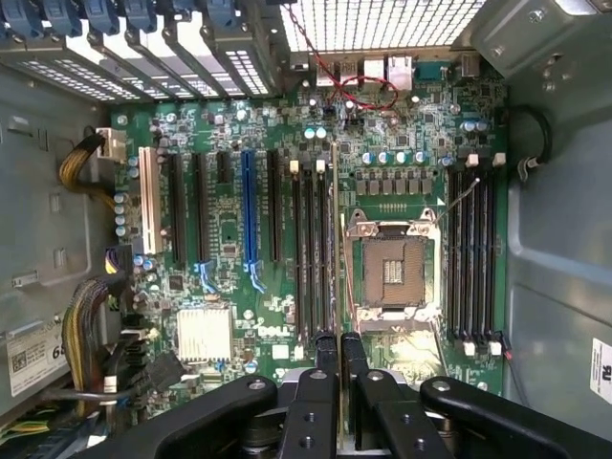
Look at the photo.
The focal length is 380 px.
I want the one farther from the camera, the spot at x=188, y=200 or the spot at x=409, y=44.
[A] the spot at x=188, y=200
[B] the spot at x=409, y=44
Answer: A
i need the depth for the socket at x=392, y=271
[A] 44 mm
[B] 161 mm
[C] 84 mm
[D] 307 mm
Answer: D
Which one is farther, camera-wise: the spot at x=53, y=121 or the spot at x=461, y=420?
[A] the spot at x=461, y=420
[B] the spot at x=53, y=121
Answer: B
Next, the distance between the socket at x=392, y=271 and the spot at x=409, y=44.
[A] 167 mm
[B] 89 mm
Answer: A
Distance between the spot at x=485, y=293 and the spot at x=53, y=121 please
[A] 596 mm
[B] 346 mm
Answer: B
